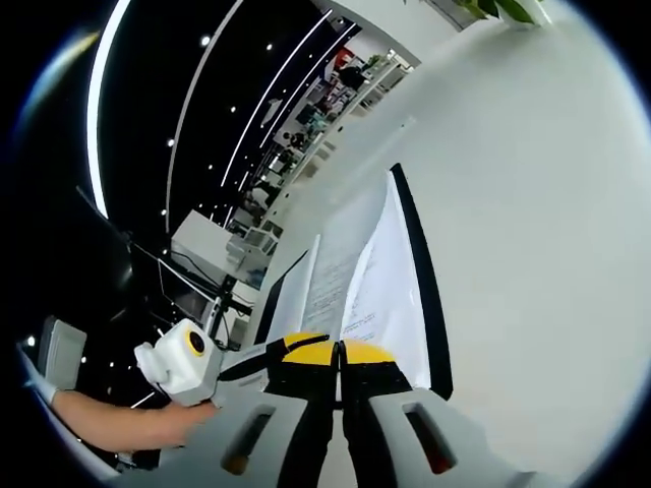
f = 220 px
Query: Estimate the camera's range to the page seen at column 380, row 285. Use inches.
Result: It's 7.7 inches away.
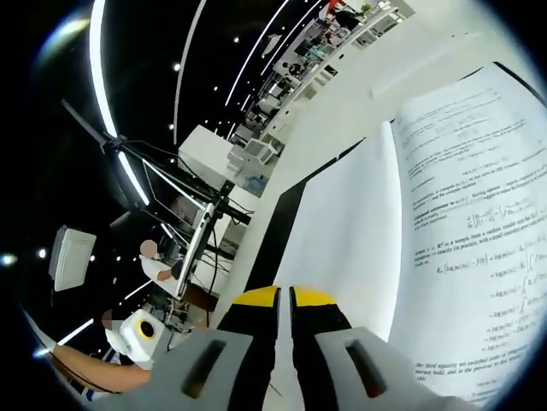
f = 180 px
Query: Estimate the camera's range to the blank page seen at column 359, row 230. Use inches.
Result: It's 6.0 inches away.
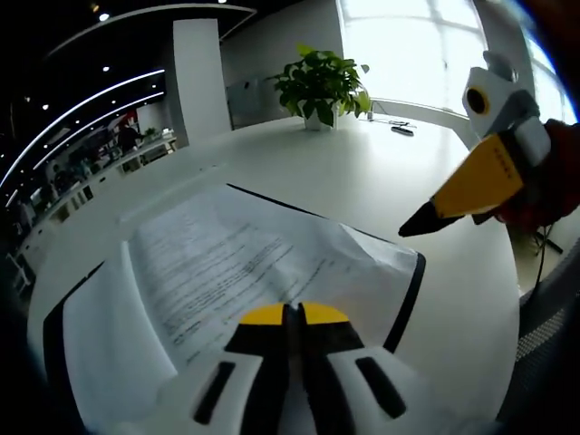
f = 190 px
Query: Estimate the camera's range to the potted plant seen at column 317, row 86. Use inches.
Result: It's 21.4 inches away.
